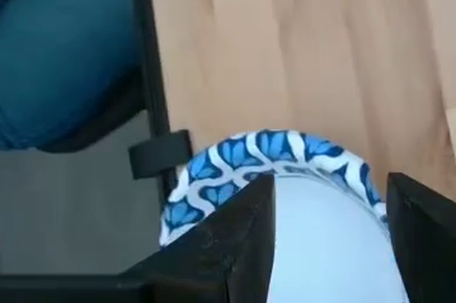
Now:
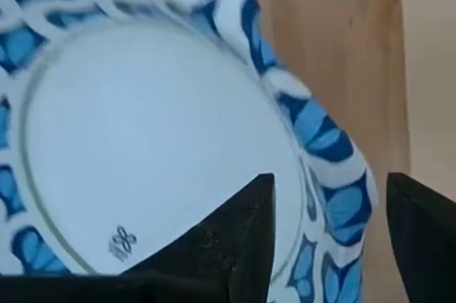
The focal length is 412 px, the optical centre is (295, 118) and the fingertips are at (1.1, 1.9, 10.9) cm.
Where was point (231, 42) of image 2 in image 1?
[354, 188]
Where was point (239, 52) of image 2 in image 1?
[359, 194]
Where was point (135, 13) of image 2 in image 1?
[294, 171]
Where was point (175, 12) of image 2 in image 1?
[321, 172]
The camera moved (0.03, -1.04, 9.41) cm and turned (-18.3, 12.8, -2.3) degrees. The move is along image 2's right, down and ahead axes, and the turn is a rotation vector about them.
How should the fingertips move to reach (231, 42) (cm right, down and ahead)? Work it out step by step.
Match in image 1: (354, 188)
Lens distortion: small
With the camera's turn undone = (354, 188) rotated by (18.3, -12.8, 2.3) degrees = (261, 55)
Disparity in x = 261 - 231 = 30 px
Pixels from centre = 261 - 295 = -34 px
Depth = (focal length * move right - pixels from centre * move ahead) / disparity = (412 * 0.03 - (-34) * 9.41) / 30 = (12.36 - (-319.94)) / 30 = 332.3 / 30 = 11.1 cm
Right of the camera = (x - centre x) * depth / focal length = (231 - 295) * 11.1 / 412 = -1.7 cm
Down from the camera = (y - centre y) * depth / focal length = (42 - 118) * 11.1 / 412 = -2.0 cm
Offset = (right, down, depth) - fingertips = (-1.7, -2.0, 11.1) - (1.1, 1.9, 10.9) = (-2.8, -3.9, 0.2) cm
Would the fingertips close on that exact spot? no
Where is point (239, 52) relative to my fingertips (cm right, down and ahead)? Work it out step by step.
Match in image 1: (359, 194)
Lens distortion: small
With the camera's turn undone = (359, 194) rotated by (18.3, -12.8, 2.3) degrees = (265, 61)
Disparity in x = 265 - 239 = 26 px
Pixels from centre = 265 - 295 = -30 px
Depth = (focal length * move right - pixels from centre * move ahead) / disparity = (412 * 0.03 - (-30) * 9.41) / 26 = (12.36 - (-282.3)) / 26 = 294.66 / 26 = 11.3 cm
Right of the camera = (x - centre x) * depth / focal length = (239 - 295) * 11.3 / 412 = -1.5 cm
Down from the camera = (y - centre y) * depth / focal length = (52 - 118) * 11.3 / 412 = -1.8 cm
Offset = (right, down, depth) - fingertips = (-1.5, -1.8, 11.3) - (1.1, 1.9, 10.9) = (-2.6, -3.7, 0.4) cm
Would the fingertips close on that exact spot? no
